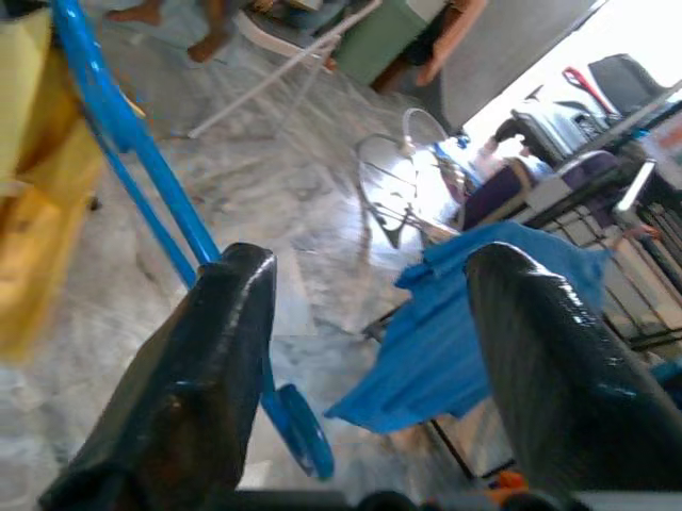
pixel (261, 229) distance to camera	4.4 ft.
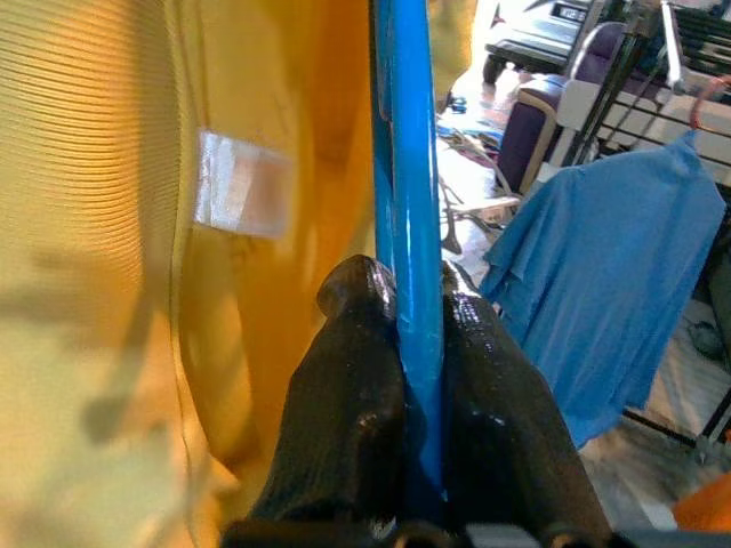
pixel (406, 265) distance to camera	0.2 ft.
